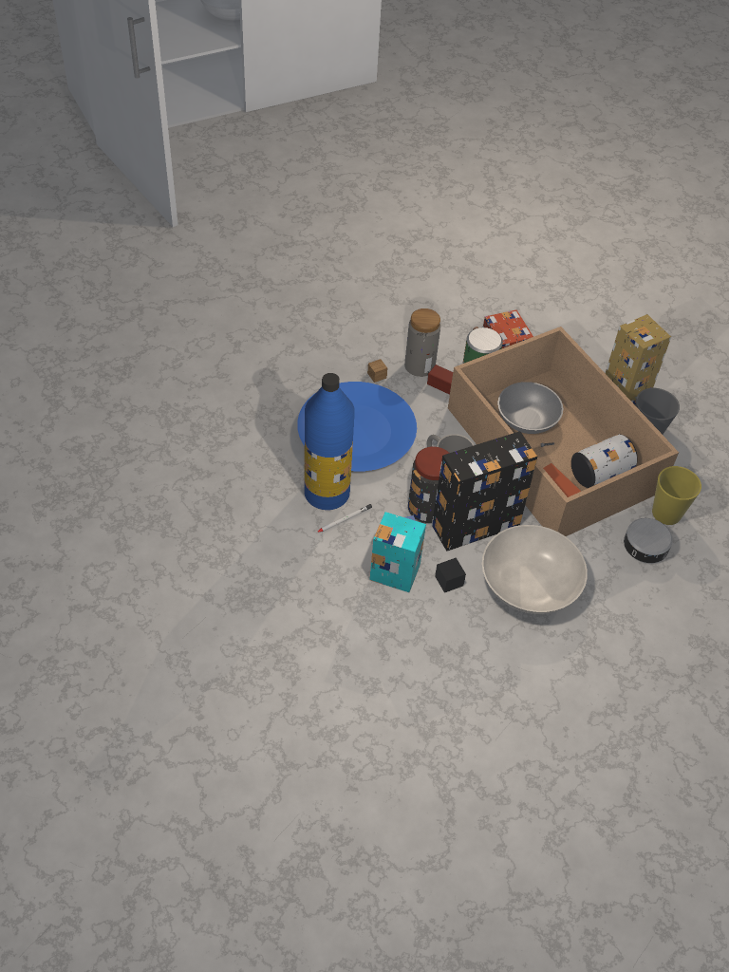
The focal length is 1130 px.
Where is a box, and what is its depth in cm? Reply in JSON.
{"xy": [482, 490], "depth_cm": 197.9}
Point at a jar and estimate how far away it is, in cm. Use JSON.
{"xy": [422, 342], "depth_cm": 228.1}
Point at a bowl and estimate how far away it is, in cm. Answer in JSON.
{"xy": [533, 569], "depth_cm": 206.8}
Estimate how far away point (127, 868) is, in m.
1.70
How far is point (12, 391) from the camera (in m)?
2.29
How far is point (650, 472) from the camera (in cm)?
210.8
